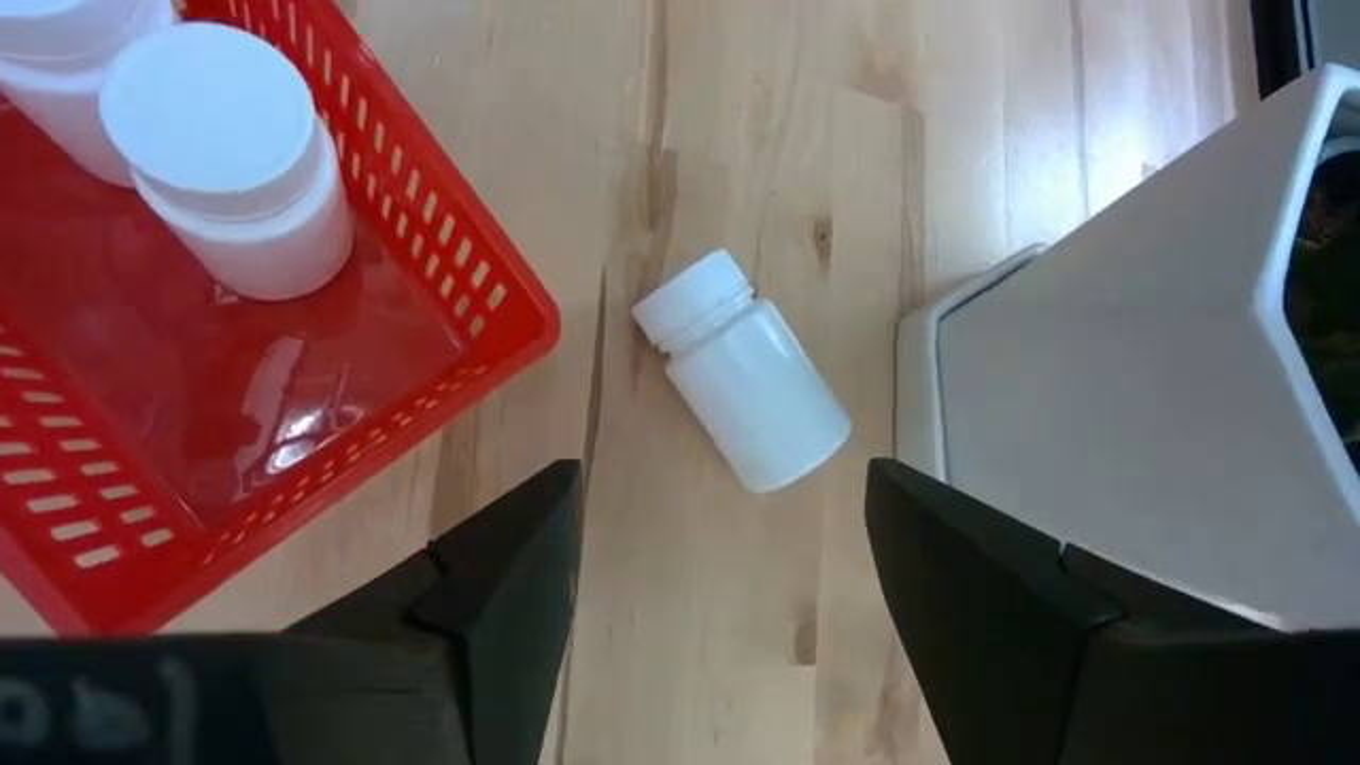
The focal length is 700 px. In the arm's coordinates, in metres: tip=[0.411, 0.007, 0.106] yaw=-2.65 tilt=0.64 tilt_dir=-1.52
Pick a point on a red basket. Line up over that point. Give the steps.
Red basket: pixel (205, 411)
Where the gripper would land: (597, 510)
Offset right in the picture ≈ -0.108 m
Offset up in the picture ≈ 0.024 m
Picture right, in the arm's axes = (cos(yaw), sin(yaw)) = (cos(-2.65), sin(-2.65)) = (-0.882, -0.472)
Picture up, in the arm's axes = (-sin(yaw), cos(yaw)) = (0.472, -0.882)
Move = offset right × picture right + offset up × picture up = -0.108 × (-0.882, -0.472) + 0.024 × (0.472, -0.882) = (0.107, 0.030) m
Target = tip + move = (0.411, 0.007) + (0.107, 0.030) = (0.518, 0.037) m
Length of the move = √(0.107² + 0.030²) = 0.111 m
Already lined up (within 0.02 m)? 0.111 ≥ 0.02, so no
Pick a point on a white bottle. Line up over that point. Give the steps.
White bottle: pixel (744, 375)
Where the gripper would land: (597, 510)
Offset right in the picture ≈ 0.035 m
Offset up in the picture ≈ 0.038 m
Picture right, in the arm's axes = (cos(yaw), sin(yaw)) = (cos(-2.65), sin(-2.65)) = (-0.882, -0.472)
Picture up, in the arm's axes = (-sin(yaw), cos(yaw)) = (0.472, -0.882)
Move = offset right × picture right + offset up × picture up = 0.035 × (-0.882, -0.472) + 0.038 × (0.472, -0.882) = (-0.013, -0.050) m
Target = tip + move = (0.411, 0.007) + (-0.013, -0.050) = (0.398, -0.043) m
Length of the move = √((-0.013)² + (-0.050)²) = 0.052 m
Already lined up (within 0.02 m)? 0.052 ≥ 0.02, so no
